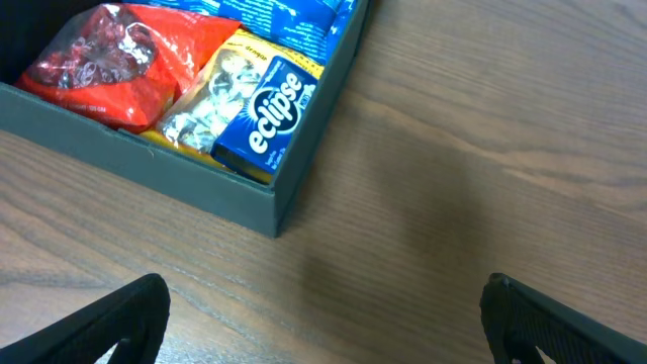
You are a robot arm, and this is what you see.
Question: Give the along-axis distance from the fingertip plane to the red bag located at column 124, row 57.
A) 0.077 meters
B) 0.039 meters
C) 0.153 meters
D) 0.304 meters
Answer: C

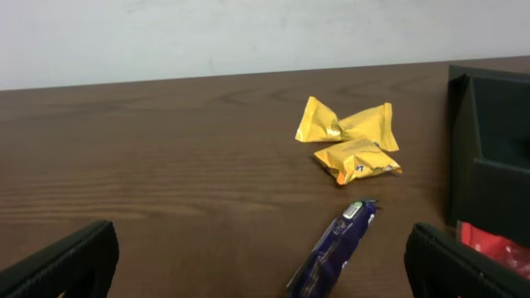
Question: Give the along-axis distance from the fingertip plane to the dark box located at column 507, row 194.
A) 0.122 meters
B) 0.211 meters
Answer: A

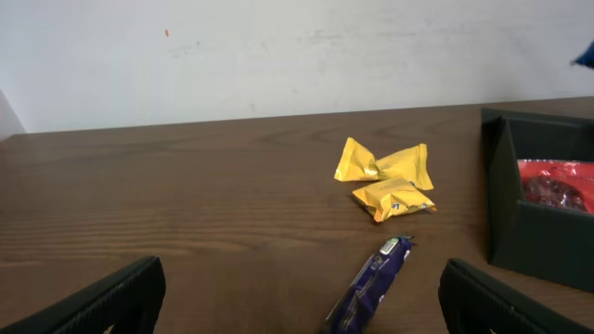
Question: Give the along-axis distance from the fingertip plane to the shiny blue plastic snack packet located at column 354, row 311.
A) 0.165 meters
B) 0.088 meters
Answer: B

